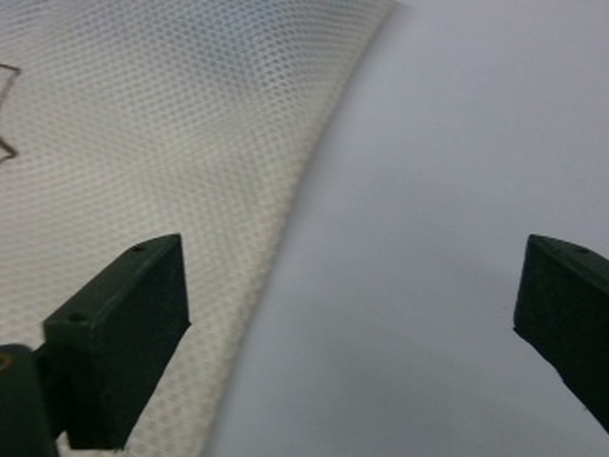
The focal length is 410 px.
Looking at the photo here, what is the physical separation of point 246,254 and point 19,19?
6.18 inches

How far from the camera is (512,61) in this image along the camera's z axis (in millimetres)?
238

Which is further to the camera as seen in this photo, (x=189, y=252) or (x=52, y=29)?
(x=52, y=29)

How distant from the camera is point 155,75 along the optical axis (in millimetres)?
182

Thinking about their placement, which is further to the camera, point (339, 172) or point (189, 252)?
point (339, 172)

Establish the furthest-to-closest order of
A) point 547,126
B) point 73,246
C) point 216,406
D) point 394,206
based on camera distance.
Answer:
point 547,126 → point 394,206 → point 73,246 → point 216,406

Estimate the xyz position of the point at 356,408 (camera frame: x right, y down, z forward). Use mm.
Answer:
(17, 57, 130)

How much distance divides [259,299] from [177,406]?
0.140ft

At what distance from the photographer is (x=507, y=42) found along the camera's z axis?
24.8 cm

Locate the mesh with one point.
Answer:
(149, 134)

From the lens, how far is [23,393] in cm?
5.6

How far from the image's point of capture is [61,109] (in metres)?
0.18

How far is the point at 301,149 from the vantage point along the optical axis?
0.565 feet

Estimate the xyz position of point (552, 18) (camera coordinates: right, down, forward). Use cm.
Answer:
(16.4, -13.9, 26.7)

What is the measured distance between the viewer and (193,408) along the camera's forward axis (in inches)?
4.82

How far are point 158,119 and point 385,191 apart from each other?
0.332ft

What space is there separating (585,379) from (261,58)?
6.49 inches

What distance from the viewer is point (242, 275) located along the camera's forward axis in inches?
5.77
